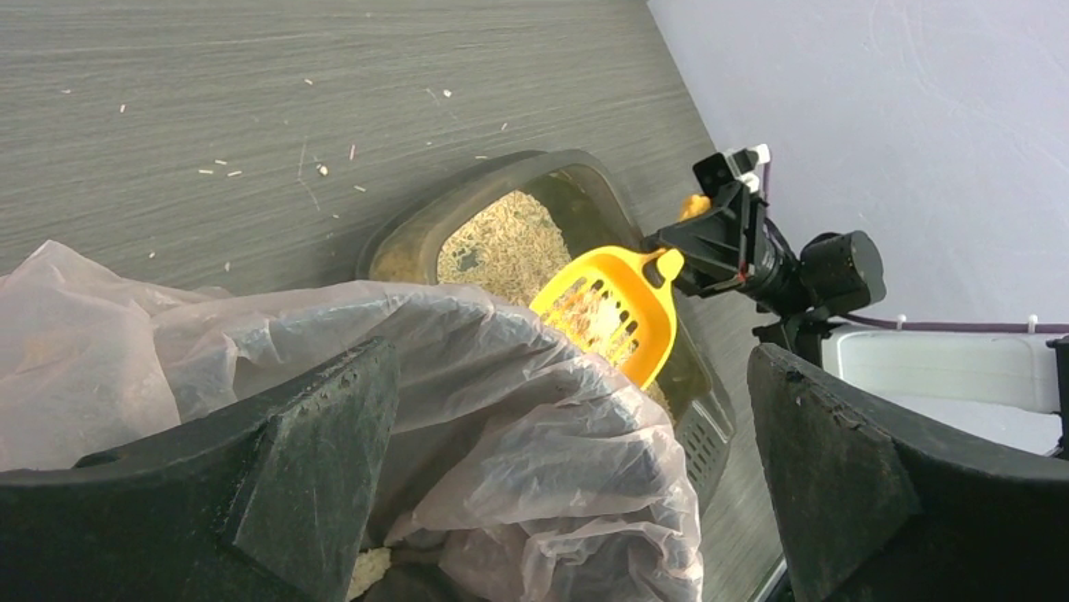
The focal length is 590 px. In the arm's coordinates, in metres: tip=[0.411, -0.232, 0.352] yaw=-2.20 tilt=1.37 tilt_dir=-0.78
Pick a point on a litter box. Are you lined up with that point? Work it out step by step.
Litter box: at (417, 237)
Going straight down, the gripper lands at: (279, 475)
Error right in the picture ≈ 0.038 m
Error up in the picture ≈ 0.151 m
Picture right, in the arm's axes = (cos(yaw), sin(yaw)) = (cos(-2.20), sin(-2.20)) = (-0.589, -0.808)
Picture up, in the arm's axes = (-sin(yaw), cos(yaw)) = (0.808, -0.589)
Move = error right × picture right + error up × picture up = 0.038 × (-0.589, -0.808) + 0.151 × (0.808, -0.589) = (0.100, -0.120) m
Goal = tip + move = (0.411, -0.232) + (0.100, -0.120) = (0.511, -0.352) m
Length of the move = √(0.100² + (-0.120)²) = 0.156 m
Lined up (within 0.02 m)? 0.156 ≥ 0.02, so no
